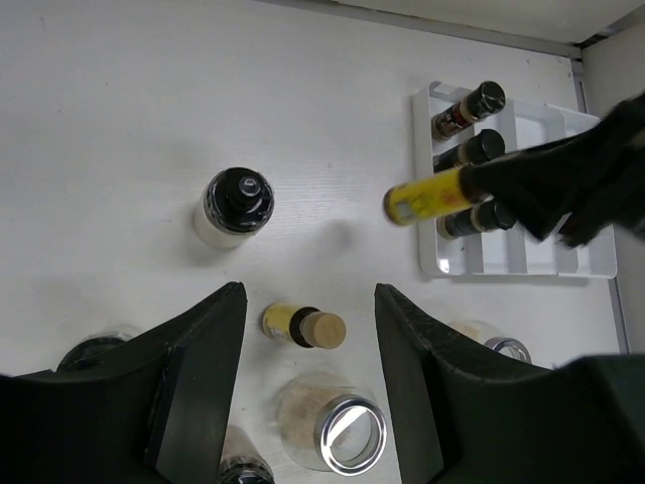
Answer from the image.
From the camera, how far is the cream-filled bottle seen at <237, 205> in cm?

32.9

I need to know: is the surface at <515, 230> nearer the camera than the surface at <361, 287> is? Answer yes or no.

no

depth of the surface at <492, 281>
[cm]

57.4

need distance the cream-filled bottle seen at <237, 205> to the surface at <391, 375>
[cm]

24.5

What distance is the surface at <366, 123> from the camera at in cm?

52.2

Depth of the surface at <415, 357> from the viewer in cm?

8.2

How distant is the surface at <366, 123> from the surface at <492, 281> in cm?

29.1

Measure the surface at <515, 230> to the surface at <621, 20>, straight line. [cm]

45.7

